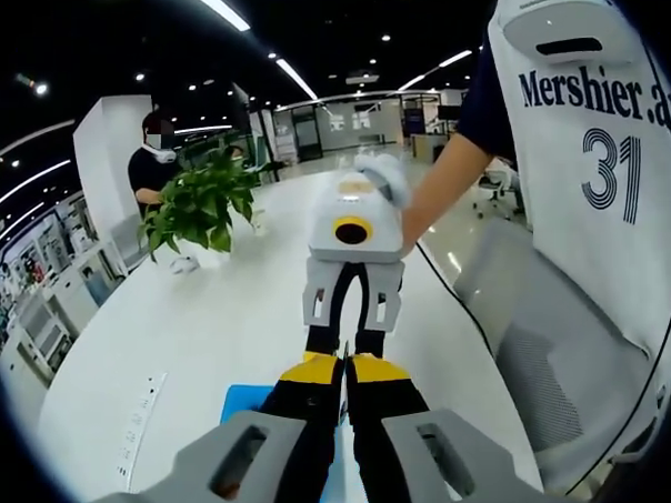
**what depth is point 323,249 at
Report lengths in millimeters.**
Roughly 187 mm.

**Which one is more in the foreground, point 292,152 or point 174,263?**
Point 174,263.

**What's the depth of point 321,109 in this frame (millimeters)?**
Roughly 5090 mm.

**Is point 229,366 more remote from the camera than point 386,194? (yes/no)**
Yes.

**Give me the direct distance from point 321,109 to point 229,366. Report lengths in millimeters.**
Roughly 6065 mm.

**What's the depth to point 293,338 (millimeters)?**
Roughly 385 mm.

